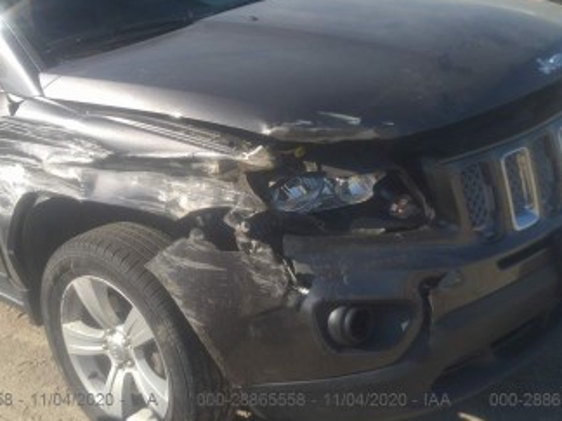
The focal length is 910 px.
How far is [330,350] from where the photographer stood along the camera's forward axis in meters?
2.62

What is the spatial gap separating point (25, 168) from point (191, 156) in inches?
30.4

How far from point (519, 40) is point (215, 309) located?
139 centimetres

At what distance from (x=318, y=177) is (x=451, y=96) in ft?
1.53

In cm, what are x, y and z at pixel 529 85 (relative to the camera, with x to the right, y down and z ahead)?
(77, -39, 295)

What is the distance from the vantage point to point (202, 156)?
270 centimetres

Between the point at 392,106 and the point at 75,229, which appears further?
the point at 75,229

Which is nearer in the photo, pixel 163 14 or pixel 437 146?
pixel 437 146

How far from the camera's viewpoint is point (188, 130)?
2.78 meters

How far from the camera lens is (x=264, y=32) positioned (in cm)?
331

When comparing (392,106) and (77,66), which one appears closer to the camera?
(392,106)

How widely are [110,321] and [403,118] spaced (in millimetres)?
1265

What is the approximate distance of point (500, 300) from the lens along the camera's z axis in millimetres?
2738

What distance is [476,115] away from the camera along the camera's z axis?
9.06ft

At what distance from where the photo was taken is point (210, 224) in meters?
2.70

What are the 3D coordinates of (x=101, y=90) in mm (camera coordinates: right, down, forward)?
(-593, -396, 2979)

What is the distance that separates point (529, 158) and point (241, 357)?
106 centimetres

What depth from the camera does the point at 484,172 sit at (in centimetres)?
274

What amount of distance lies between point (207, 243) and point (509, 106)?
1046mm

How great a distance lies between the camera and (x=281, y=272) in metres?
2.60

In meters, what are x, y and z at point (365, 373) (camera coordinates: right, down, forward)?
(0.23, 0.46, 2.64)
